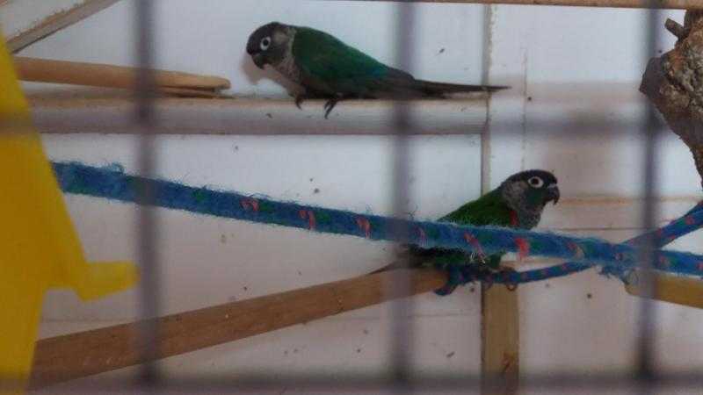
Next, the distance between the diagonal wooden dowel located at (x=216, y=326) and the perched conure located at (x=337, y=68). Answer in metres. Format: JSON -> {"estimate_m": 0.338}
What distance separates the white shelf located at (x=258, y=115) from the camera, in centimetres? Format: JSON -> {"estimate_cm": 121.4}
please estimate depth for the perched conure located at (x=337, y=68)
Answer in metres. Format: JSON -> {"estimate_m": 1.235}
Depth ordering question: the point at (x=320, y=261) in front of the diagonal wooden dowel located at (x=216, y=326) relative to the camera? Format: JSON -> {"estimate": false}
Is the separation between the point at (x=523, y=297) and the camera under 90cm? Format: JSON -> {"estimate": false}
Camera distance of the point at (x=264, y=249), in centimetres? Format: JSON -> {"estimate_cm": 128.7}
